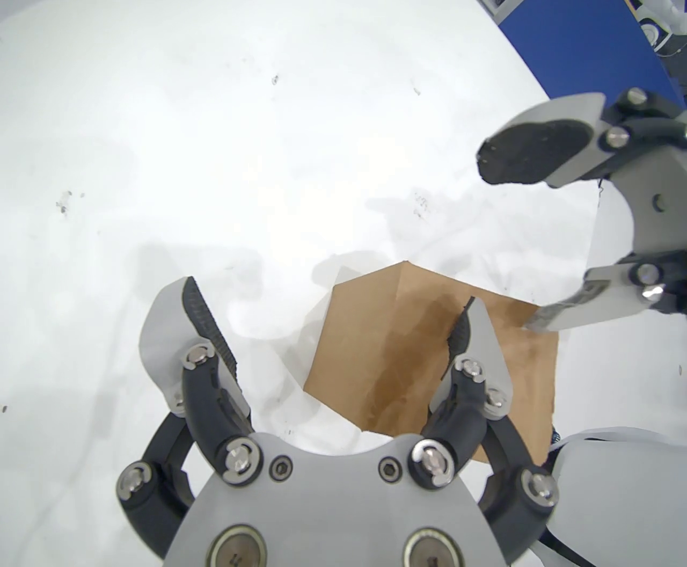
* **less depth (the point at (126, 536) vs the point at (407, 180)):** the point at (126, 536)
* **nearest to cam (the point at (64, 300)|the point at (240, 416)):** the point at (240, 416)
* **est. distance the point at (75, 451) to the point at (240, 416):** 0.129 m
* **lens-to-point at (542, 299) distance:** 0.314 m
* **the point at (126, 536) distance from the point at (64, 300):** 0.134 m
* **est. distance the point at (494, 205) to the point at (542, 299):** 0.134 m
